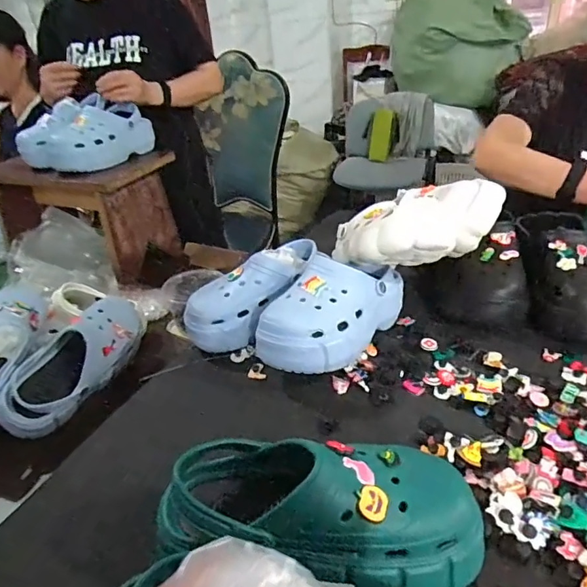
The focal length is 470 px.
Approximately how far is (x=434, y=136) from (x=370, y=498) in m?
2.41

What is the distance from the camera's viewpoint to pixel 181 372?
0.63 m

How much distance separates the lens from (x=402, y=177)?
8.188 ft

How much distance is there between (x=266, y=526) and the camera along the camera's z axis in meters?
0.35

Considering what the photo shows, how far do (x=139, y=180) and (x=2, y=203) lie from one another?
0.35m

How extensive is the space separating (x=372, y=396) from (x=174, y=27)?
1.13 metres

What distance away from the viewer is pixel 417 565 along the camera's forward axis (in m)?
0.35

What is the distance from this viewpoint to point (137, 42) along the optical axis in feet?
3.75

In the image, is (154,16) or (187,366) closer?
(187,366)

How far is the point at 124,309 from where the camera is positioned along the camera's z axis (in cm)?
80.5

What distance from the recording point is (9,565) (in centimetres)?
48.0

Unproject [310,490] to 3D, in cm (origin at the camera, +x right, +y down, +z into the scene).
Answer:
(1.3, 14.8, 35.3)

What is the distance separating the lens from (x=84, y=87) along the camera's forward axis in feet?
3.83

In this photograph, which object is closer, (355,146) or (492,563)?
(492,563)

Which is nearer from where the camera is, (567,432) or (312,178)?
(567,432)

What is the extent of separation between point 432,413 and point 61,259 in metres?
1.00

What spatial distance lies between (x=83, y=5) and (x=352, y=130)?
1.60 metres

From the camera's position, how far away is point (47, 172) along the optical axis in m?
1.00

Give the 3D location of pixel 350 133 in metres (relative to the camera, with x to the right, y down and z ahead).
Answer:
(0.308, -0.869, 2.529)

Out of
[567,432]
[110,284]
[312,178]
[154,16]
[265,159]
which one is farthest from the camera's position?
[312,178]

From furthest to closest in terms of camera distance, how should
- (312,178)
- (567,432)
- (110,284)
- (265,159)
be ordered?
(312,178), (265,159), (110,284), (567,432)

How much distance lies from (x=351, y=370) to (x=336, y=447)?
8.51 inches

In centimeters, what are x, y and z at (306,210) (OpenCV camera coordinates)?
(7.0, -44.9, 252.1)
